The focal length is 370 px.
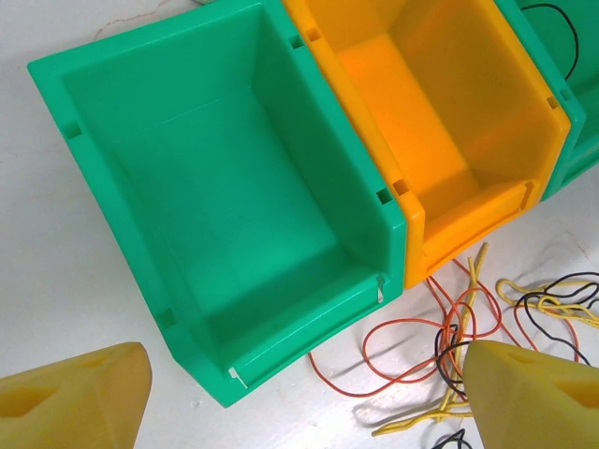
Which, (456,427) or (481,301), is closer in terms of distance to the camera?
(456,427)

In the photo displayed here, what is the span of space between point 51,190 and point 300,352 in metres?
0.18

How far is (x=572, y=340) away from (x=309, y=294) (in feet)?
0.69

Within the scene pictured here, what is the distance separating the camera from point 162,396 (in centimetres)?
21.3

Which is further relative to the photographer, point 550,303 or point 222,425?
point 550,303

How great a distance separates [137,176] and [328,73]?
0.427 feet

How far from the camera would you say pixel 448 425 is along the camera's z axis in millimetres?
245

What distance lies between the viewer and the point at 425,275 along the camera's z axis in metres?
0.22

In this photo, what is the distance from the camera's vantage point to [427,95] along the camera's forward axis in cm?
27.9

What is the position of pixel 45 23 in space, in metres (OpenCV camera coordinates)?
(-0.165, -0.129, 0.235)

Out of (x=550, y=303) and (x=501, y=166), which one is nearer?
(x=501, y=166)

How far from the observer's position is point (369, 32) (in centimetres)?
26.7

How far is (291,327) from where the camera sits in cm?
19.1

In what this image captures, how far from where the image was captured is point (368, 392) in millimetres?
238

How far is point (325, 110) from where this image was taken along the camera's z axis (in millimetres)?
179

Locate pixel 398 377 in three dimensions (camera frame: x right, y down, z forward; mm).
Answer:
(65, 102, 244)

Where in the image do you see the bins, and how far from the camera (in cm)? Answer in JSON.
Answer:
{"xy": [234, 188], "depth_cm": 23.9}

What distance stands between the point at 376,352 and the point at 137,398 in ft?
0.61
